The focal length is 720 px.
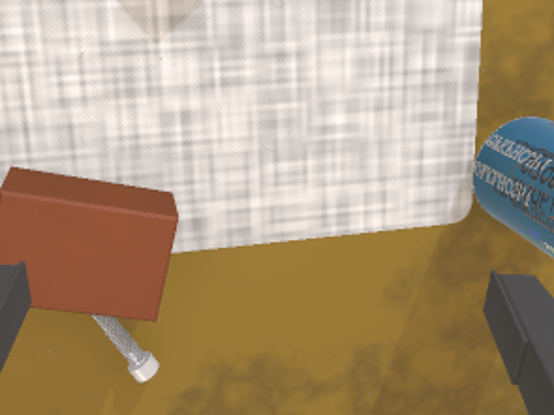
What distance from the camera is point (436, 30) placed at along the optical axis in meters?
0.319

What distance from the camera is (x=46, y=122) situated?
29.6 cm

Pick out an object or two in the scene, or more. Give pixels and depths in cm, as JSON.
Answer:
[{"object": "block", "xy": [85, 243], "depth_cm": 28.1}, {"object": "bolt", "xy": [128, 348], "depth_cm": 32.8}]

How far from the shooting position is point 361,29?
312mm

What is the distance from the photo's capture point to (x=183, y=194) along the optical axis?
319 millimetres

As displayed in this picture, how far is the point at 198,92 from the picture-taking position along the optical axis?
0.305 meters

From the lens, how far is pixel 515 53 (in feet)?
1.088

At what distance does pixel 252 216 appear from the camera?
1.083 ft

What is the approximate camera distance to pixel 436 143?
0.338 meters
